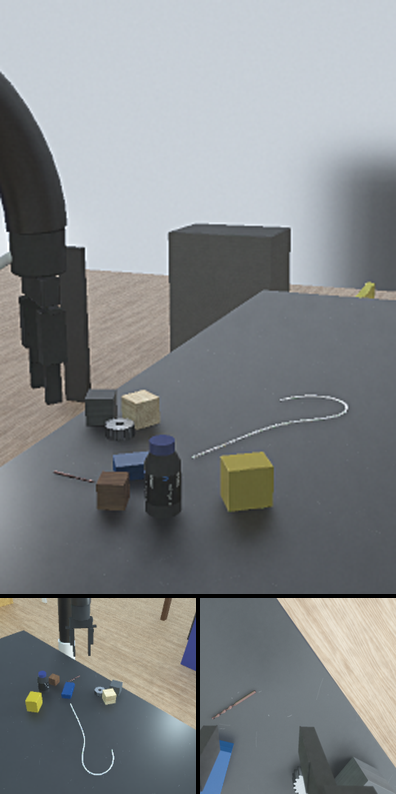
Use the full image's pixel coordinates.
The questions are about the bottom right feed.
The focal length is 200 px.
### how much left or right till im lined up with the drill bit
Tell me briefly.
3.6 cm left, roughly.

### What's the distance to the block seen at (218, 769) from the camera position? Tell me briefly.
Looks like 25.0 cm.

### fingertips to the cube seen at (363, 777) under 32 cm? Return a boolean.
True

### Looking at the image, how far left or right of the fingertips is the block seen at (218, 769)? Tell me briefly.
From here, 5.8 cm left.

### How far forward must the end effector still travel before its fingertips draw even with the drill bit? Tell me briefly.
Around 10.4 cm forward.

